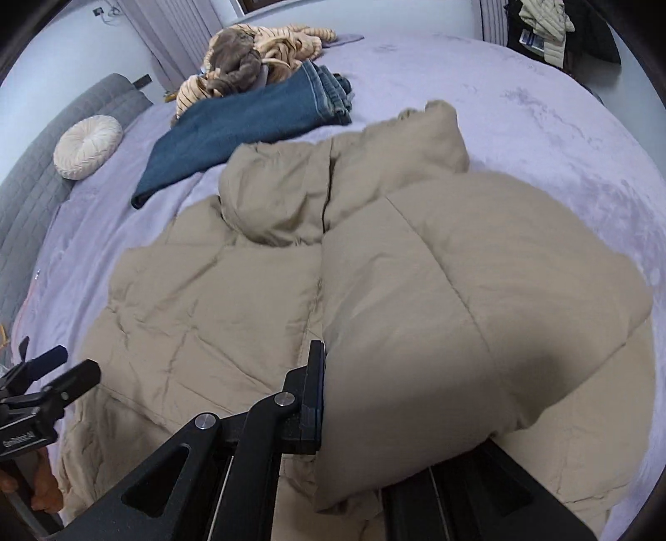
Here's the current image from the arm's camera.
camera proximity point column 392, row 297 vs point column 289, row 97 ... point column 392, row 297
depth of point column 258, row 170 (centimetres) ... 20.1
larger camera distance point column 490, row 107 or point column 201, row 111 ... point column 201, row 111
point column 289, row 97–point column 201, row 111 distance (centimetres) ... 20.9
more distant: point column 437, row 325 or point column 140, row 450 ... point column 140, row 450
